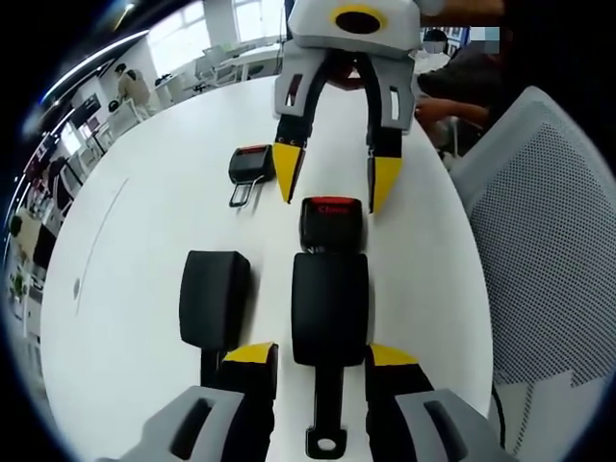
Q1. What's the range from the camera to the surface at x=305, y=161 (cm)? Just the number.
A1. 22.5

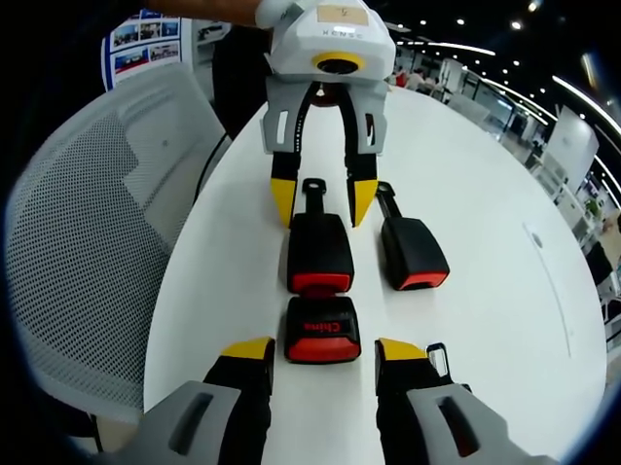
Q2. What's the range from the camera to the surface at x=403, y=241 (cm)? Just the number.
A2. 16.9

